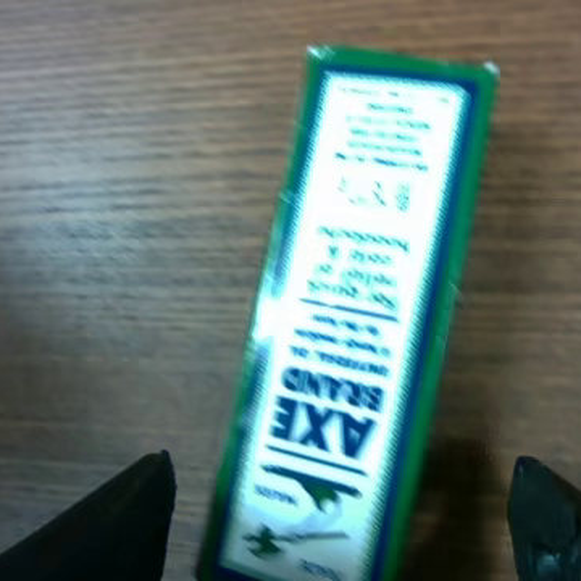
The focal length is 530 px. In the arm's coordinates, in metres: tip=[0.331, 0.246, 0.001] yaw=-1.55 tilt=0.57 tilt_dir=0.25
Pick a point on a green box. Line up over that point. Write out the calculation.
Green box: pixel (318, 476)
Going straight down, the gripper lands at: (339, 481)
Error right in the picture ≈ -0.001 m
Error up in the picture ≈ 0.004 m
Picture right, in the arm's axes = (cos(yaw), sin(yaw)) = (cos(-1.55), sin(-1.55)) = (0.021, -1.000)
Picture up, in the arm's axes = (-sin(yaw), cos(yaw)) = (1.000, 0.021)
Move = error right · picture right + error up · picture up = -0.001 · (0.021, -1.000) + 0.004 · (1.000, 0.021) = (0.004, 0.001) m
Target = tip + move = (0.331, 0.246) + (0.004, 0.001) = (0.335, 0.247) m
Distance to move = √(0.004² + 0.001²) = 0.004 m
Lined up before moving (within 0.02 m)? 0.004 < 0.02, so yes
